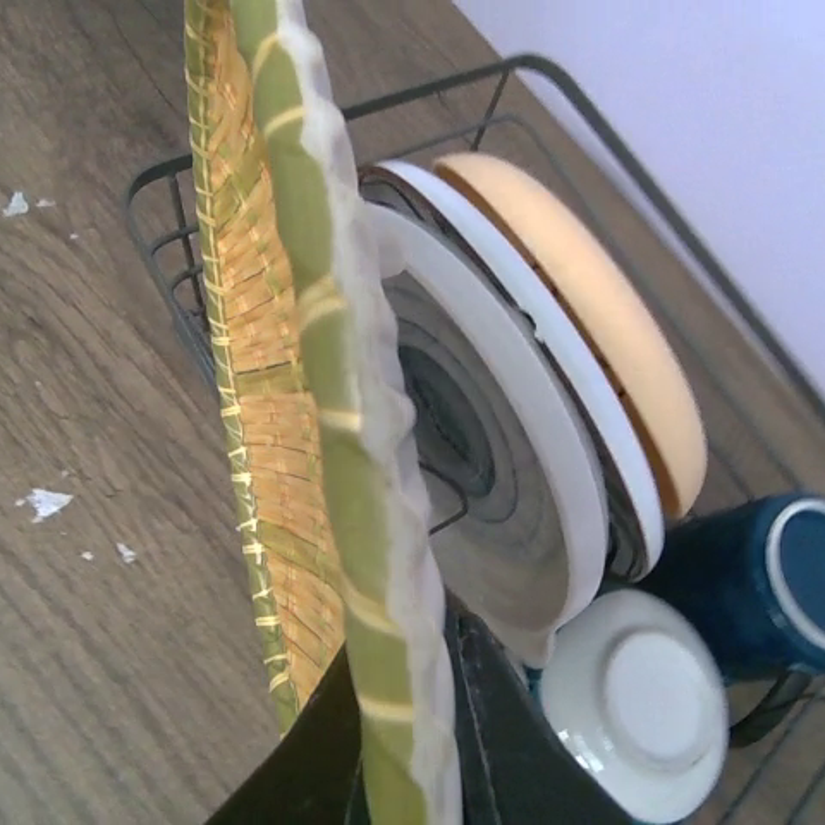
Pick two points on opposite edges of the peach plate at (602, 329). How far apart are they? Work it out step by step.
Real size: about 15.3 cm
Opposite edges: (486, 155), (704, 480)
Size in pixels = sqrt((704 - 486)^2 + (480 - 155)^2) = 391 px
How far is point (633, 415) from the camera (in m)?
0.23
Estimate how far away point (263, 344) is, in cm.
16.8
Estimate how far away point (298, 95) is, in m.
0.07
